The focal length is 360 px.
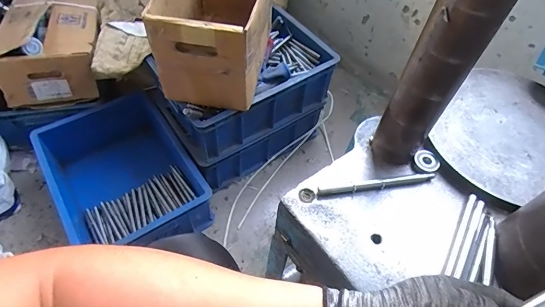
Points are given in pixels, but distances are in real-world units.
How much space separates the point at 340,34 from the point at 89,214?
3.330 ft

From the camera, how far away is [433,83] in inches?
15.48

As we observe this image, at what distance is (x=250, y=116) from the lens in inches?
32.25

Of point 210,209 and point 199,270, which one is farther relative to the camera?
point 210,209

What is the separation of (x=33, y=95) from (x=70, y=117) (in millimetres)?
95

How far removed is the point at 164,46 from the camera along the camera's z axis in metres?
0.65

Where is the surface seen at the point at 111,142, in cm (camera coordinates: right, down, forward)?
(-45.1, -3.0, 100.3)

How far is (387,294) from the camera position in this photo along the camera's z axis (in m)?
0.27

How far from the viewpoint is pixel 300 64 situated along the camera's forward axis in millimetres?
926

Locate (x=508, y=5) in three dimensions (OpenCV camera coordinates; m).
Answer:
(0.211, -0.132, 0.319)

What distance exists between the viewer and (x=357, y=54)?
1277 mm

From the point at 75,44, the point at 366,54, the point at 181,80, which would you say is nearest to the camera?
the point at 181,80

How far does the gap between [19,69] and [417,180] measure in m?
0.90

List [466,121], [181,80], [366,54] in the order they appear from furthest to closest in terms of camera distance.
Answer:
[366,54]
[181,80]
[466,121]

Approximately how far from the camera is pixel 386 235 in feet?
1.47

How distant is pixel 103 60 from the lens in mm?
847

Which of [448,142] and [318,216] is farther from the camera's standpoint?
[448,142]

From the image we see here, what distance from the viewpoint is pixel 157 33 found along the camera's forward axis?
0.63 metres

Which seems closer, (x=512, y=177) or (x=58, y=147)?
(x=512, y=177)

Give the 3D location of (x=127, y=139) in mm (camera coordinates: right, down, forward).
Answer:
(-407, -39, 1004)

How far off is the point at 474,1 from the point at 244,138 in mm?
617

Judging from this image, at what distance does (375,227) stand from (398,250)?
0.04m

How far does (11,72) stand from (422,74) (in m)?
0.91
